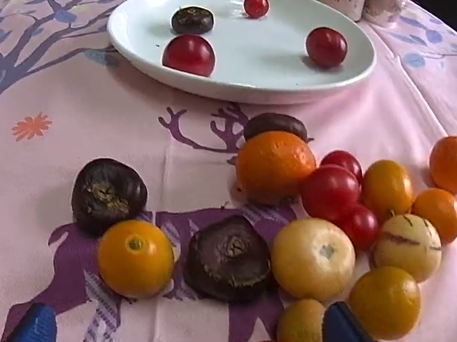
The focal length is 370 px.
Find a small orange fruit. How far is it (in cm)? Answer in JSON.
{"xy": [276, 161], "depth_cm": 19.1}
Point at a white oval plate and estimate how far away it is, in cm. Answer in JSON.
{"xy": [262, 63], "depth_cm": 31.5}
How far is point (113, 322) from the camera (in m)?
0.174
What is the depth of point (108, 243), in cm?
16.4
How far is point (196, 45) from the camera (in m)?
0.261
